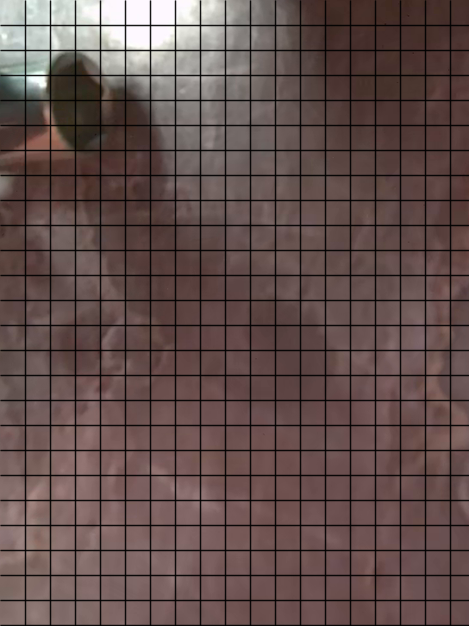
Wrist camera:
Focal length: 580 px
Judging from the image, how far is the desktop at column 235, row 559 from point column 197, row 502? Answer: It comes to 0.009 m.
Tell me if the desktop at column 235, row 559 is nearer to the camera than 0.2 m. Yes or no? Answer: yes
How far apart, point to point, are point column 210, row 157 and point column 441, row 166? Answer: Somewhere around 0.033 m.
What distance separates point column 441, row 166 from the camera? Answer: Around 0.078 m.
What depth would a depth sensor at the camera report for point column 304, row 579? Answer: Its depth is about 0.097 m.
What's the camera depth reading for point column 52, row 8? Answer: Its depth is about 0.093 m.
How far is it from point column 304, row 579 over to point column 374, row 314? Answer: Estimated: 0.038 m.
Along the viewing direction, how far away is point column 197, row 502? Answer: That's 0.100 m.
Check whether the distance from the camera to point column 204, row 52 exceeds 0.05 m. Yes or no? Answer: yes
